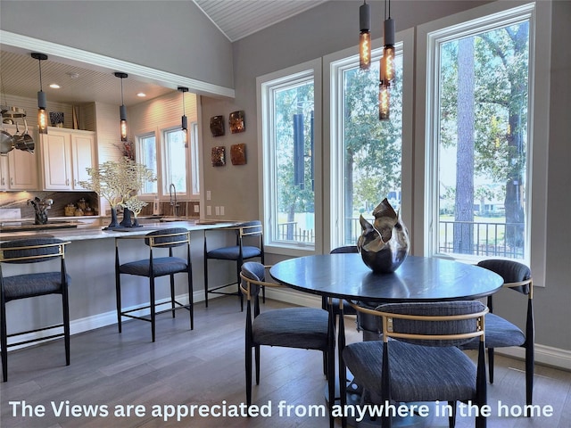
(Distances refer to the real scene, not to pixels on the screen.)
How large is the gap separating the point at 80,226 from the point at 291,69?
4.13 m

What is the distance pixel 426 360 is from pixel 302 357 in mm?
1340

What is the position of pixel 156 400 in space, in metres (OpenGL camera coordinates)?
(-0.78, -1.13, -2.08)

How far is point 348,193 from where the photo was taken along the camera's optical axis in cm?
356

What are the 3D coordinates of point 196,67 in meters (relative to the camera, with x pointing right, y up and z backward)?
(-1.04, 1.71, -4.01)

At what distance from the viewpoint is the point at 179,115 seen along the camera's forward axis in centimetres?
581

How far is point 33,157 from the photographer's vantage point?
5973 millimetres

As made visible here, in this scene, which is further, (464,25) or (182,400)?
(464,25)

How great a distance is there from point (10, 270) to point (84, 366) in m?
1.05

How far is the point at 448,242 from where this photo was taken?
2.93 metres

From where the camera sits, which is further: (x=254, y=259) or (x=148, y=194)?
(x=148, y=194)

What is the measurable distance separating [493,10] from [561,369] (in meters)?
2.62

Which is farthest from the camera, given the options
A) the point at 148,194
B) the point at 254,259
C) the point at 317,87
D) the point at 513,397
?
the point at 148,194

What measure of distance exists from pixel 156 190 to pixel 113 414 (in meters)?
4.88

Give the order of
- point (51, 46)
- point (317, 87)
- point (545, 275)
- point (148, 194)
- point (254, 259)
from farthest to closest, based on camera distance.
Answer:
point (148, 194) > point (254, 259) > point (317, 87) > point (51, 46) > point (545, 275)

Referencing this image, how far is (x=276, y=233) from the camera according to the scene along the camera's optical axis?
4199mm

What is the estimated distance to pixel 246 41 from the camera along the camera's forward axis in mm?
4230

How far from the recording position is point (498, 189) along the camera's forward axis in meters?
2.69

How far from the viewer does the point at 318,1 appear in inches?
138

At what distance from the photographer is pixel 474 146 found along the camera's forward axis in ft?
9.12

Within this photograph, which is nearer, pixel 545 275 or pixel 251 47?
pixel 545 275

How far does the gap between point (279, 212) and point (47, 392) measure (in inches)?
107

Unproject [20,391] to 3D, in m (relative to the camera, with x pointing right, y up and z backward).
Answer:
(-1.71, -1.15, -2.21)
